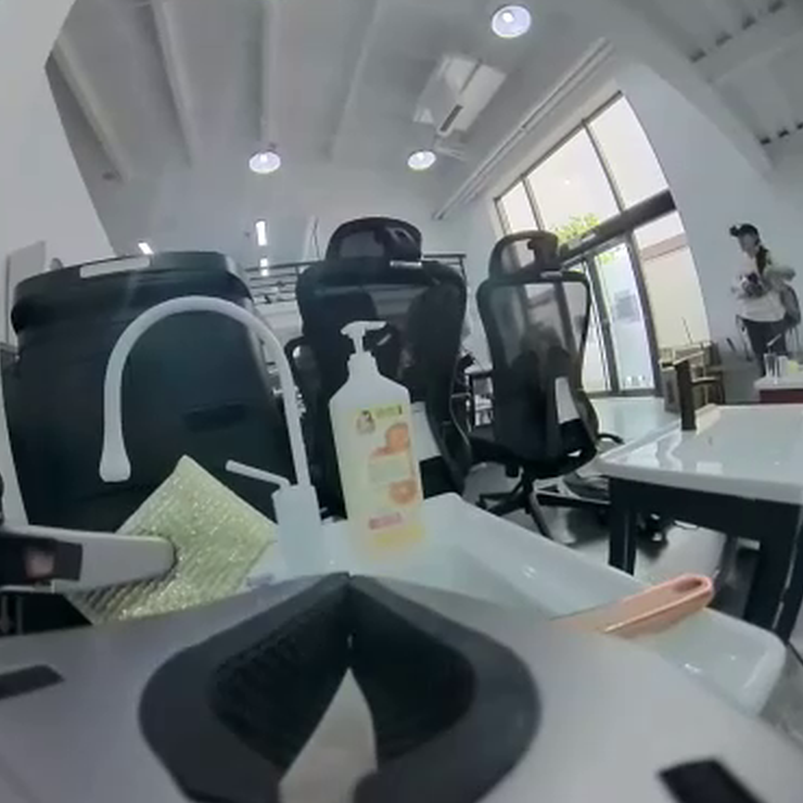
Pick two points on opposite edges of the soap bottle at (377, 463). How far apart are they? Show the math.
Physical span: about 30.1 cm
Edge pixels: (359, 321), (389, 554)
Span in the image = sqrt((389 - 359)^2 + (554 - 321)^2) = 235 px
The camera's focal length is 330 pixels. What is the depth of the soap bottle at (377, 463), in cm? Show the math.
Distance = focal length * physical span / span in the image = 330 * 30.1 / 235 = 42.3 cm
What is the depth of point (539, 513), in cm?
113.5
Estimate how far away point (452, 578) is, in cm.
39.7
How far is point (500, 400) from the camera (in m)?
1.088
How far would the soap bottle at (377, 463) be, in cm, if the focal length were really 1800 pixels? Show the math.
Distance = focal length * physical span / span in the image = 1800 * 30.1 / 235 = 230.6 cm
